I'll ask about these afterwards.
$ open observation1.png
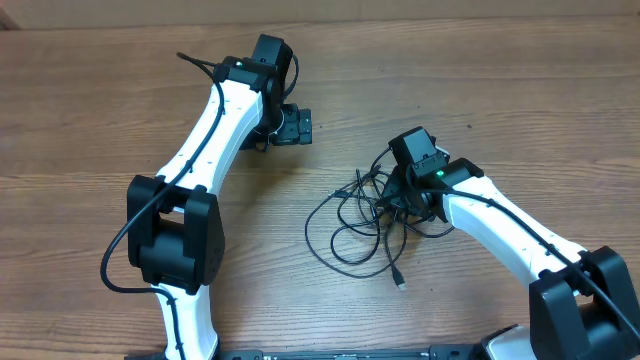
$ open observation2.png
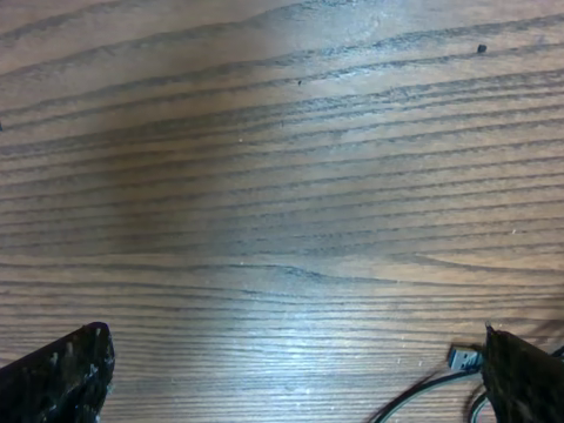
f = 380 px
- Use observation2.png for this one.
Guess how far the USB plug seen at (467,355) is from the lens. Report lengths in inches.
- 8.2 inches
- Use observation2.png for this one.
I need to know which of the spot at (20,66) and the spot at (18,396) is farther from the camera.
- the spot at (20,66)
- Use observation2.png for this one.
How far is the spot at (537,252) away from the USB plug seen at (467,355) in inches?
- 2.7 inches
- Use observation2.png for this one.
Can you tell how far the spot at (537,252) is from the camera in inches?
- 7.4 inches
